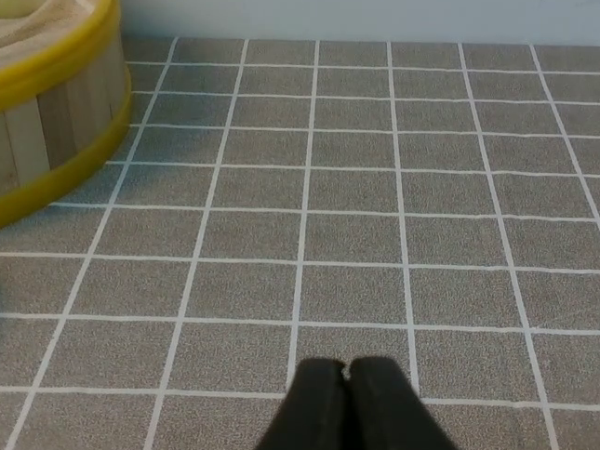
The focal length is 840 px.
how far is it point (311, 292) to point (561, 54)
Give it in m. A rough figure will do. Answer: ~0.30 m
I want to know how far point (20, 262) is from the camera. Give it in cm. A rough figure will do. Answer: Point (20, 262) sits about 39 cm away.
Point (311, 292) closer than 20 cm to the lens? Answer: No
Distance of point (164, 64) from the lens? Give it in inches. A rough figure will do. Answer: The camera is 22 in from point (164, 64).
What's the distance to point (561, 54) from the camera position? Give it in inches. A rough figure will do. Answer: Estimated at 23 in.
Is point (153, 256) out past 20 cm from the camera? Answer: Yes
